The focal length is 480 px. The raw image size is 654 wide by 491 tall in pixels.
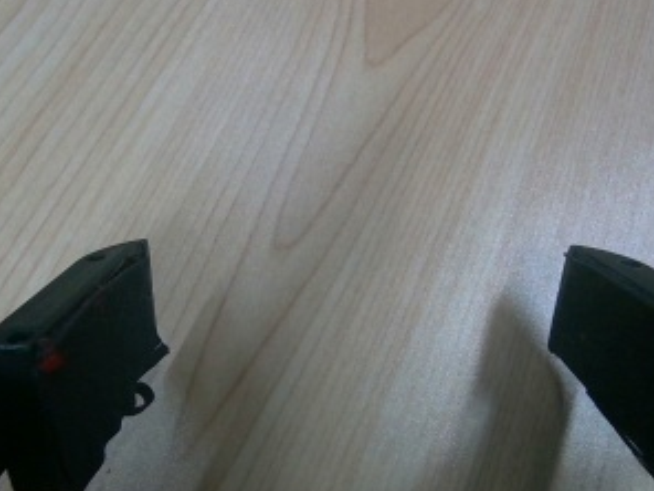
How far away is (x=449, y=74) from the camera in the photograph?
0.131 m

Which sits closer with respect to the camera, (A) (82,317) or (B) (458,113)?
(A) (82,317)

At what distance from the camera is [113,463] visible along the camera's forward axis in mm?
97

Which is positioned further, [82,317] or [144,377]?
[144,377]

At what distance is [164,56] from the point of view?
13.6 cm

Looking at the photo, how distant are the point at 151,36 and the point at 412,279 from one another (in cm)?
10.3

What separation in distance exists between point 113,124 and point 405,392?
0.102 meters

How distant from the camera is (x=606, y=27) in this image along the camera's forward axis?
136 mm

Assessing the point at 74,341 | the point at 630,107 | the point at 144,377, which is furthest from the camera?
the point at 630,107

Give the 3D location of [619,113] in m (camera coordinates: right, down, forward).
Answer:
(0.075, -0.034, 0.126)

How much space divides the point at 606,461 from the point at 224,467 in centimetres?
7.7

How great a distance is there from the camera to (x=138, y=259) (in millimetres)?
83

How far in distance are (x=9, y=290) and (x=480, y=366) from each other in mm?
110

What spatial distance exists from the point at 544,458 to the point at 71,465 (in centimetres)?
8.6

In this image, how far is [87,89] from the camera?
0.436 ft

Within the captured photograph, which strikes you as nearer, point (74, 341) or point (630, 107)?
point (74, 341)

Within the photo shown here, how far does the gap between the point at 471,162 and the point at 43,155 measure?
0.112m

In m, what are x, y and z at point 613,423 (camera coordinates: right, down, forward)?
(0.046, 0.029, 0.078)

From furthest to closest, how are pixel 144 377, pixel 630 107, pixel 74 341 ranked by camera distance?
pixel 630 107
pixel 144 377
pixel 74 341

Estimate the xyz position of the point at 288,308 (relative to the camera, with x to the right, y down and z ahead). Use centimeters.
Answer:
(-0.9, 1.4, 10.9)

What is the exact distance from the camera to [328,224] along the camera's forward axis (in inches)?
4.57

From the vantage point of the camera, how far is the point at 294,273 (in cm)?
11.2

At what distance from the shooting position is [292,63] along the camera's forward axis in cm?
13.4
